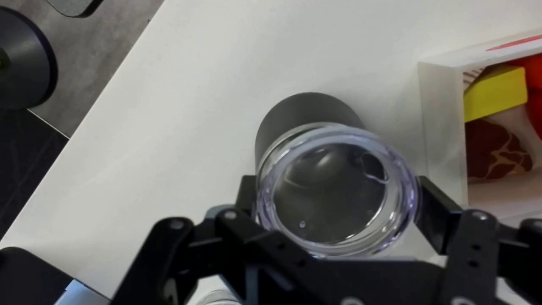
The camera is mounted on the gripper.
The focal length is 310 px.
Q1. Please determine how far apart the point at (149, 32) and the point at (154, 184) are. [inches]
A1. ~5.6 in

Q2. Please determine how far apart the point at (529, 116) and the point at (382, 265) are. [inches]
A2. ~10.0 in

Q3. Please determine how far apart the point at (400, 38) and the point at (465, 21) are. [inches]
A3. ~2.1 in

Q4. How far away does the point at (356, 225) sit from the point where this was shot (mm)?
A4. 167 mm from the camera.

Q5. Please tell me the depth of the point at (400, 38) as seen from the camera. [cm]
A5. The camera is 25.7 cm from the point at (400, 38).

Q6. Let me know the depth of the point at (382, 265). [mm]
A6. That's 94 mm.

